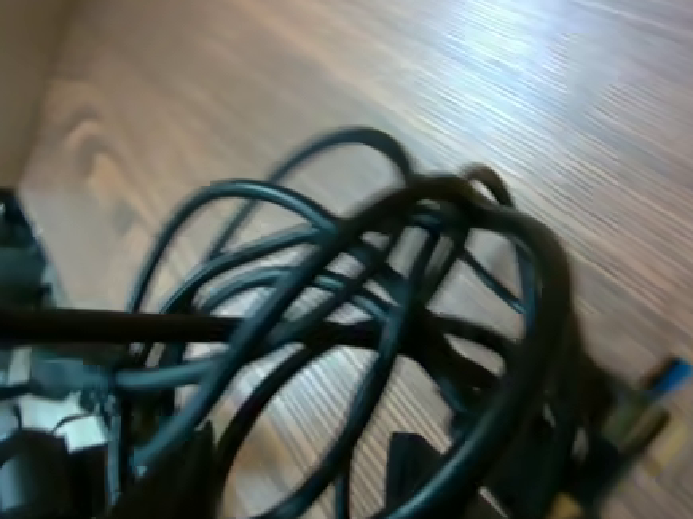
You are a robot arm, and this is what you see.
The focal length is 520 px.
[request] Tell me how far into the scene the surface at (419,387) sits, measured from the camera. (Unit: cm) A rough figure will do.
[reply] 32 cm
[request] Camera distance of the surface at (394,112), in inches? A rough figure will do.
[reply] 13 in
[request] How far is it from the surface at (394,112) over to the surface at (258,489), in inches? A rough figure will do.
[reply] 12 in
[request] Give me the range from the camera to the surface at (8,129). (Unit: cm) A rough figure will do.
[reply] 72 cm
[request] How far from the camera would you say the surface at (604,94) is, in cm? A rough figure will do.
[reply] 26 cm
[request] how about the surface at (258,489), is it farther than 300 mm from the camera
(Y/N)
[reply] Y
